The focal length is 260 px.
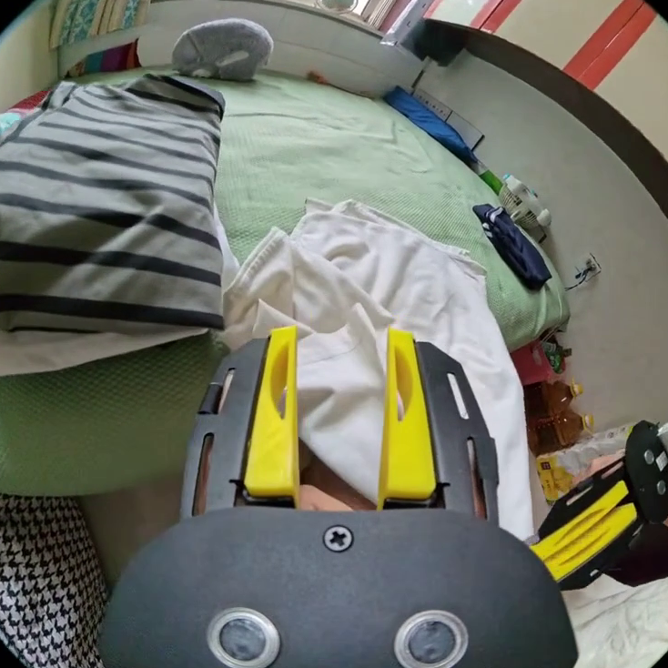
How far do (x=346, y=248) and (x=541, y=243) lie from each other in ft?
4.04

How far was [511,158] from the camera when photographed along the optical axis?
97.1 centimetres

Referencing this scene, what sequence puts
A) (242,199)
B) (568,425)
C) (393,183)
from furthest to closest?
(568,425) > (393,183) > (242,199)

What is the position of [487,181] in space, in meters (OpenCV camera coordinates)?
(0.824, -0.845, 1.105)

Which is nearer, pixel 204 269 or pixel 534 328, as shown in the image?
pixel 204 269

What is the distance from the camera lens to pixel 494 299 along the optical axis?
0.49m

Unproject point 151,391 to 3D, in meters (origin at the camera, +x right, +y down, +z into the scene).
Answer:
(-0.186, 0.056, 0.218)

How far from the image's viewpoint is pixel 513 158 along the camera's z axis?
0.96 metres

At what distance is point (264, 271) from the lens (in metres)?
0.26

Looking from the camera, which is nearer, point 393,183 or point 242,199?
point 242,199

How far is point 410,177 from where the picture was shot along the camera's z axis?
61.6 cm

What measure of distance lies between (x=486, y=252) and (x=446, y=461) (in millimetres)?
688

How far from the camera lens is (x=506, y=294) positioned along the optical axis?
52.8cm

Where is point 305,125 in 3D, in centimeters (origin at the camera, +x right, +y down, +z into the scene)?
(-8.5, -58.0, 57.6)

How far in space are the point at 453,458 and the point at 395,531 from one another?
0.105ft

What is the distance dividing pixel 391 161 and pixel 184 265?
0.69 metres

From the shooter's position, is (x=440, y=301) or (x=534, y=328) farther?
(x=534, y=328)

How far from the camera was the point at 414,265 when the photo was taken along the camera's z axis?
1.346 ft

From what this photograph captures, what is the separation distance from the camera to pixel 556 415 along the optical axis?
3.015 feet

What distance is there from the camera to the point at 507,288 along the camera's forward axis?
0.55 m

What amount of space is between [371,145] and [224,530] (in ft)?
2.80

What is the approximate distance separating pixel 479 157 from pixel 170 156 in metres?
1.60

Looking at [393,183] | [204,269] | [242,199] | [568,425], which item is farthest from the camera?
[568,425]
